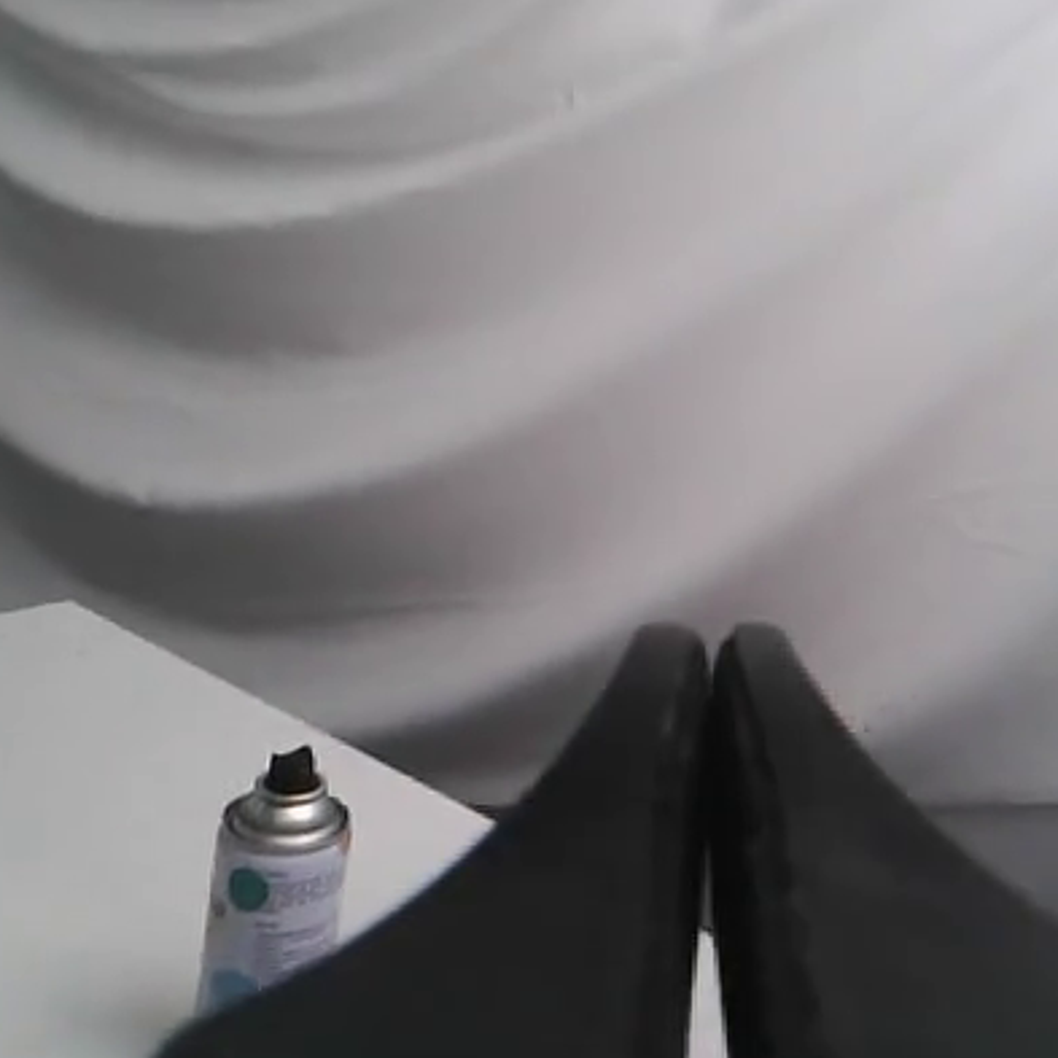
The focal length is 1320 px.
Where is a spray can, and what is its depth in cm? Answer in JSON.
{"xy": [281, 849], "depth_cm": 58.1}
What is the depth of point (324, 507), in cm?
121.6
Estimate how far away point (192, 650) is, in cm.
132.6
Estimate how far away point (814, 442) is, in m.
0.985
